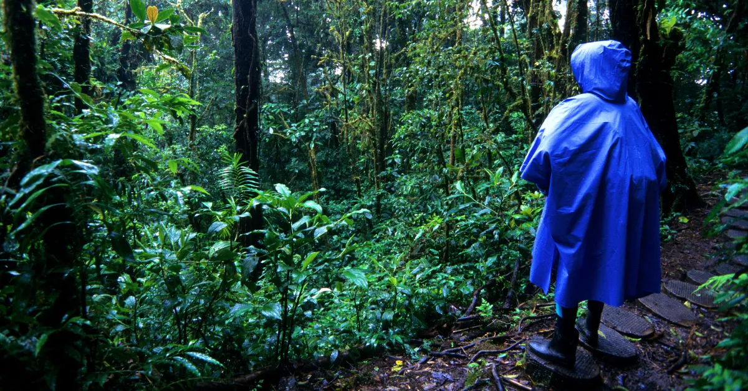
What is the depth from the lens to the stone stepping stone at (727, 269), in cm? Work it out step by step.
Edge pixels: (714, 271), (738, 267)
Physical size across the view ≈ 22.3 cm
Apparent size = √((738 - 714)² + (271 - 267)²) = 24 px
Focal length ≈ 410 px
Distance from the camera = focal length × physical size / apparent size = 410 × 22.3 / 24 = 381.0 cm
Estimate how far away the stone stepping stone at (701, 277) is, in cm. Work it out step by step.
Edge pixels: (686, 271), (713, 276)
Physical size across the view ≈ 24.6 cm
Apparent size = √((713 - 686)² + (276 - 271)²) = 27 px
Distance from the camera = focal length × physical size / apparent size = 410 × 24.6 / 27 = 373.6 cm
